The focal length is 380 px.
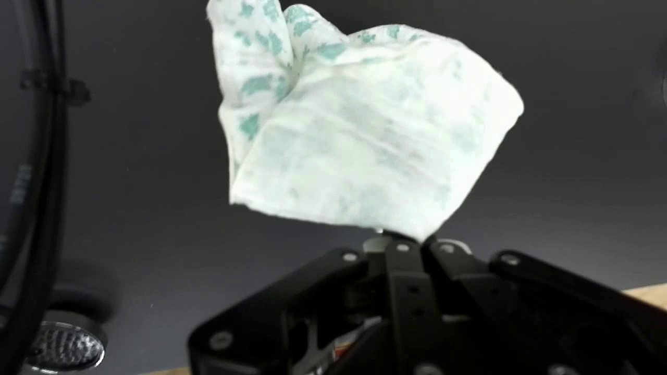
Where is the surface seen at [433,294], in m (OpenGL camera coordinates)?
(0.025, -0.026, -0.096)

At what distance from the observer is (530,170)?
1.336ft

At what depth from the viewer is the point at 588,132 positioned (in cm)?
39.1

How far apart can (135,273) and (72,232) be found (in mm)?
74

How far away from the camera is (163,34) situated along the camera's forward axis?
27.7cm

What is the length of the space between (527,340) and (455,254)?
0.048 m

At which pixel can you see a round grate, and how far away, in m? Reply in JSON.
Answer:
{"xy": [68, 341], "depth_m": 0.407}

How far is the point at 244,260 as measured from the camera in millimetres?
417

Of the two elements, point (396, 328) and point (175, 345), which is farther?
point (175, 345)

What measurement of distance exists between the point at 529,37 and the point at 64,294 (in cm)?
51.5

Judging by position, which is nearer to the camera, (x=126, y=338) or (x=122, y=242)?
(x=122, y=242)

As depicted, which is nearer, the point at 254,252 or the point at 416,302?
the point at 416,302

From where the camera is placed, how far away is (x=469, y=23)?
1.008 ft

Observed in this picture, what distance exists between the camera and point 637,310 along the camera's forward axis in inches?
3.84

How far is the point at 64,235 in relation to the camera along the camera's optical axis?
0.362 m

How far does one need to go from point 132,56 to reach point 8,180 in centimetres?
16.0

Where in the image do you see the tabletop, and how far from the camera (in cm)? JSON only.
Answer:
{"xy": [156, 219], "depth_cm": 36.7}

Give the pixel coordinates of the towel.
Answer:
[359,140]

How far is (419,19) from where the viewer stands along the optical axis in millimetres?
299

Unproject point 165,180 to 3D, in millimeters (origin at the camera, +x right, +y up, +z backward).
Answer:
(-154, 8, -346)
